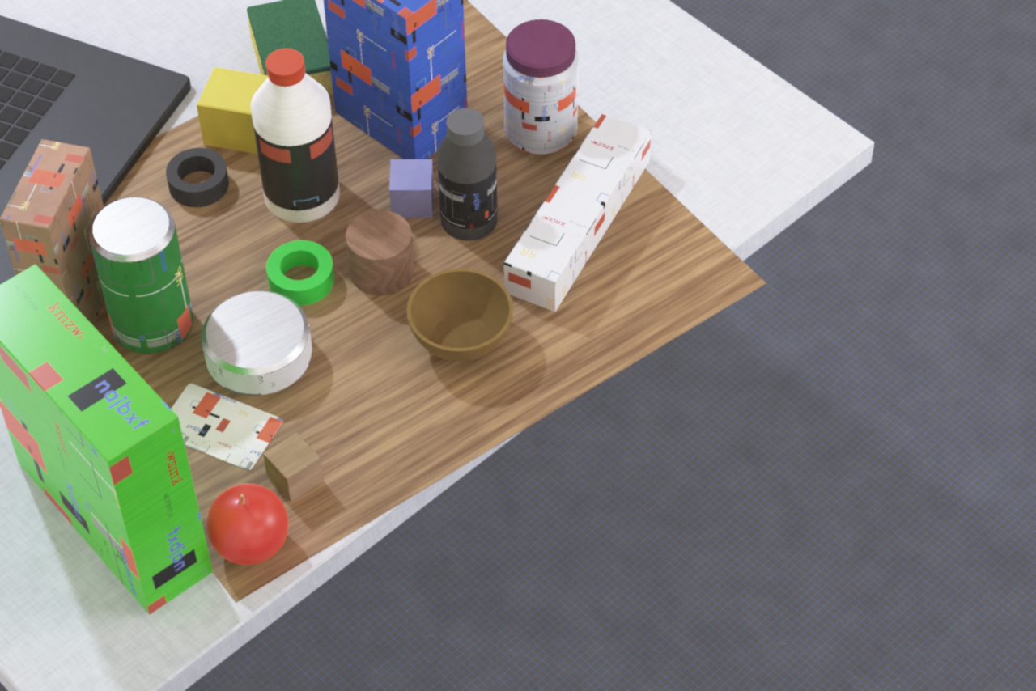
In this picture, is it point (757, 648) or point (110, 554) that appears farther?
point (757, 648)

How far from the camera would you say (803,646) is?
241.9 centimetres

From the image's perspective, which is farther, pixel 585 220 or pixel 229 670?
pixel 229 670

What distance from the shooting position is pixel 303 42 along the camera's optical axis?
1910 mm

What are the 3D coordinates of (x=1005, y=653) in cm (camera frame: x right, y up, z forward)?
(54.0, -34.1, 241.1)

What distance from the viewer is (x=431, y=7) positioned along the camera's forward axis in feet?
5.739

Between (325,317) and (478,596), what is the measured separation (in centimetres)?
77.0

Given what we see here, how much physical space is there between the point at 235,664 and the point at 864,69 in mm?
1215

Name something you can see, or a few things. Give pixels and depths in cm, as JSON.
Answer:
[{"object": "box", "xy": [99, 443], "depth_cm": 144.9}, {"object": "jar", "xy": [541, 86], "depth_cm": 180.3}]

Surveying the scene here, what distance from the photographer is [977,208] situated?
2.818 m

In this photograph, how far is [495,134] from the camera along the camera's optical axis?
1.890 meters

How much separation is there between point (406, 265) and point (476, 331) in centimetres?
8.0

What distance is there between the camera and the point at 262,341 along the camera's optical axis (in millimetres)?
1706

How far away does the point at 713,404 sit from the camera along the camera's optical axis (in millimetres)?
2626

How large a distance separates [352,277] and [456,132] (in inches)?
6.01

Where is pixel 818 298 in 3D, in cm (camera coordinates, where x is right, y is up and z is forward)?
(37.7, 5.8, 272.7)

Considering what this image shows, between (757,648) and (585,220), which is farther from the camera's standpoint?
(757,648)

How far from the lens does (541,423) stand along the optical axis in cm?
261.2
